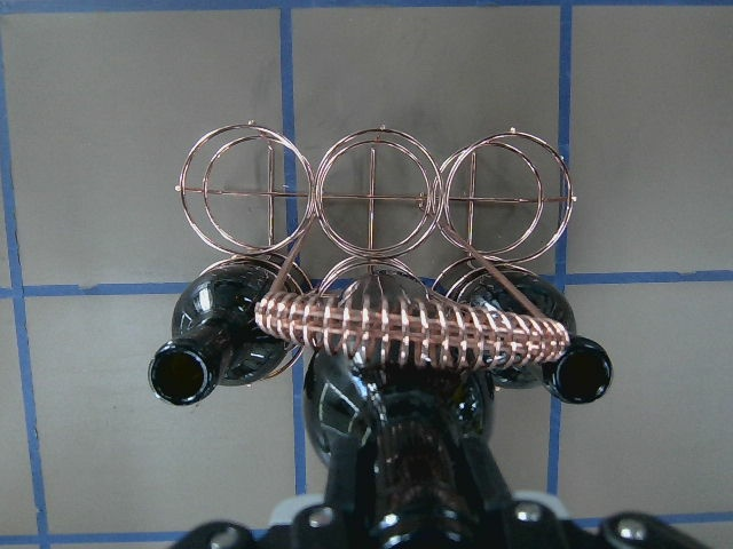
Can you tell how far the wine basket at (372,196) is from the camera? (in inches) Just the number.

18

depth check: the spot at pixel (105,76) beyond the handle at (412,327)?

yes

Ranking the spot at pixel (450,399) and the spot at pixel (144,70) by distance from the camera, which comes out farther?

spot at pixel (144,70)

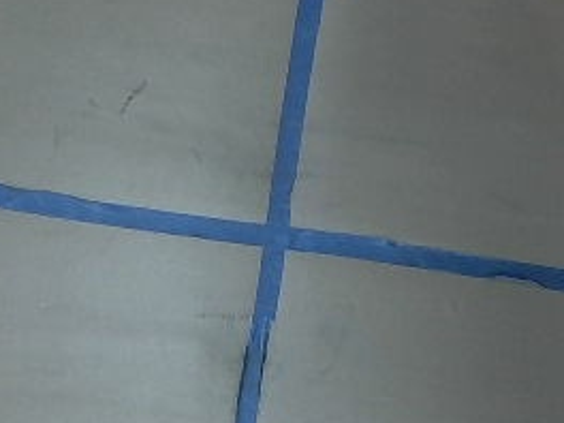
Can you tell how far the blue tape grid at (285,238) is from the camera? (in inches) Just the number.

17

